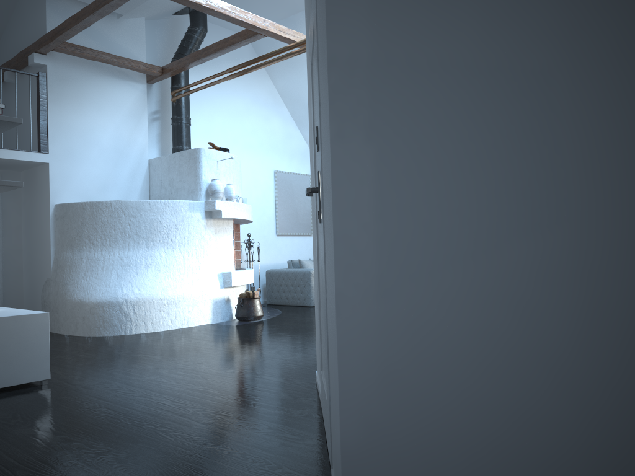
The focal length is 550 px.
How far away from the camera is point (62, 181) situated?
23.1 feet

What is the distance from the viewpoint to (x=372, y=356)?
149cm

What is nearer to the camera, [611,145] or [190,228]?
[611,145]

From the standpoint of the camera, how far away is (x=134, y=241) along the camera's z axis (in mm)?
6736

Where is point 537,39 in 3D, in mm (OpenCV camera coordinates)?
(478, -431, 1196)

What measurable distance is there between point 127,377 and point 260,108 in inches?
269

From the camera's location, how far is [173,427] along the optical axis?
2.78m

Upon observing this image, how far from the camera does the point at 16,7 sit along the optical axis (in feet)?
25.1

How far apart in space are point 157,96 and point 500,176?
791 cm

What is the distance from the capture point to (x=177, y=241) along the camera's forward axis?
6923mm

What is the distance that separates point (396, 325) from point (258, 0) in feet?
26.4

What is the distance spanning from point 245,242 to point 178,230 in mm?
2644

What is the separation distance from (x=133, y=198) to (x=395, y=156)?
6945 millimetres

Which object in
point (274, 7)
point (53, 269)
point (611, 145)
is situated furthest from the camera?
point (274, 7)

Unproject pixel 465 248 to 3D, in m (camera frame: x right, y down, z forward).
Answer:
(0.35, 0.03, 1.31)

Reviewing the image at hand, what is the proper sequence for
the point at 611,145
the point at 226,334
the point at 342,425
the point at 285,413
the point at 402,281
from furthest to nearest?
the point at 226,334 → the point at 285,413 → the point at 342,425 → the point at 402,281 → the point at 611,145

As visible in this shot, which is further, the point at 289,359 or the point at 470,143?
the point at 289,359

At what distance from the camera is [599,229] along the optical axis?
3.65 feet

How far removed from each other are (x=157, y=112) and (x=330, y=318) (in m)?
7.26

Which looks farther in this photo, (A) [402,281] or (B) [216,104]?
(B) [216,104]

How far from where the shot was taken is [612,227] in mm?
1098

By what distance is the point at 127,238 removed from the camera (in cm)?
673

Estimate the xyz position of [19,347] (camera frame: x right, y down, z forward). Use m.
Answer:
(-2.03, 0.75, 3.74)
